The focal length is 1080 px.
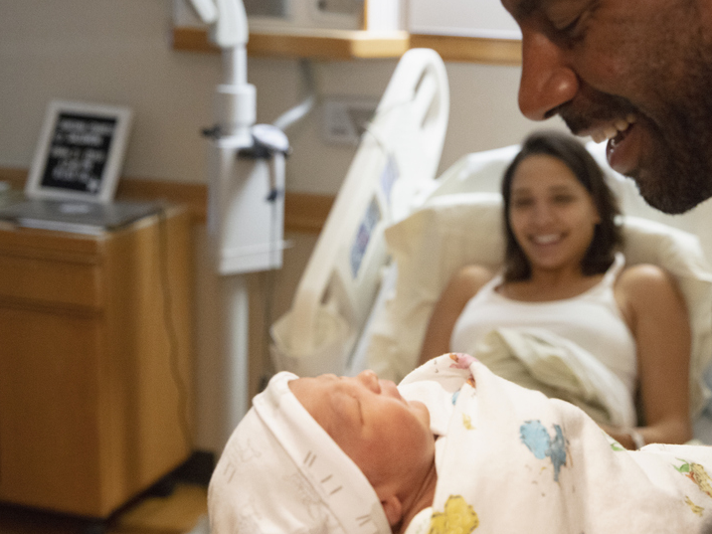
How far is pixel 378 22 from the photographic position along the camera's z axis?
2815 millimetres

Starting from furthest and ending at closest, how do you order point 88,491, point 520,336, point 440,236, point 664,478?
point 88,491
point 440,236
point 520,336
point 664,478

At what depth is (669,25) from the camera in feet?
2.66

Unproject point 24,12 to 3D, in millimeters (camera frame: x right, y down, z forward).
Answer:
(-977, -752, 3257)

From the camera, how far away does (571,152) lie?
228cm

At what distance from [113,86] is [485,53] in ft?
3.71

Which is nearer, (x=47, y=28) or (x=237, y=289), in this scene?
(x=237, y=289)

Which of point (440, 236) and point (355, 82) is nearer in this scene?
point (440, 236)

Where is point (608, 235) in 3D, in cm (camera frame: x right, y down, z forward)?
(54, -7, 230)

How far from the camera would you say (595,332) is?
84.4 inches

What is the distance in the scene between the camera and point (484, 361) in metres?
2.00

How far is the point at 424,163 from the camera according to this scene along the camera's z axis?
2.59 meters

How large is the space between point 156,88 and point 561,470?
93.2 inches

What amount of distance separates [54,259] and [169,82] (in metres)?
0.66

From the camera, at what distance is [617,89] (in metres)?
0.86

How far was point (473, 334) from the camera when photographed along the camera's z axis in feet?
7.33

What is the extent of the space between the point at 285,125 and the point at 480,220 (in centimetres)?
68

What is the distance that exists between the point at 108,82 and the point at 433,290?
1342 millimetres

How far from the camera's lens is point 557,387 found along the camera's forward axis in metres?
1.93

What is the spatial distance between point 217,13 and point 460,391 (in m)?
1.59

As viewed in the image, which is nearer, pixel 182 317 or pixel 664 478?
pixel 664 478

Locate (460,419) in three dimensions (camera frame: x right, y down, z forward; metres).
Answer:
(0.11, 0.15, 1.08)

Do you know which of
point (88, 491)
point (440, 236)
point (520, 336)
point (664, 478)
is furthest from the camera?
point (88, 491)
